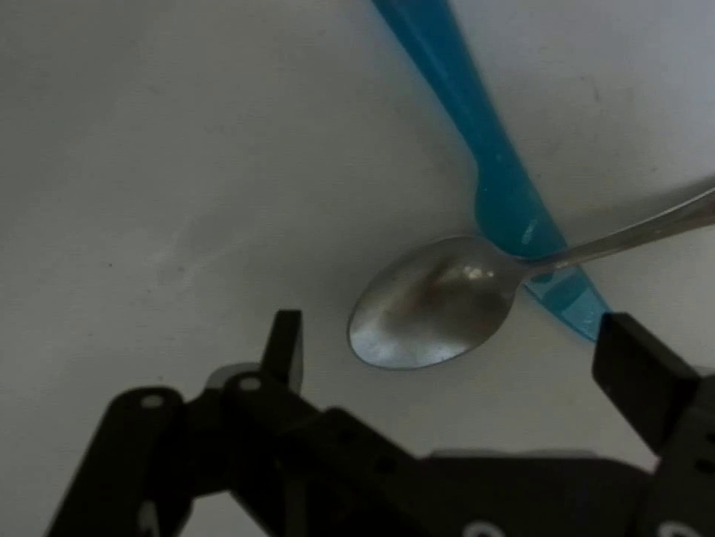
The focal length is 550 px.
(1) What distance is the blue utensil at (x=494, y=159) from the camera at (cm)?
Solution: Estimated at 18.7 cm.
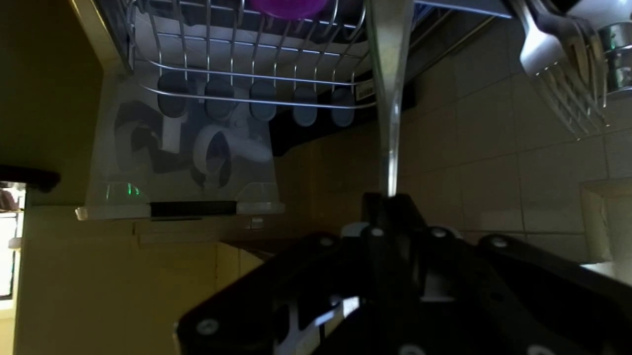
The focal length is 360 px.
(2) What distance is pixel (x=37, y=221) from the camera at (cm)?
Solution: Estimated at 101.2 cm.
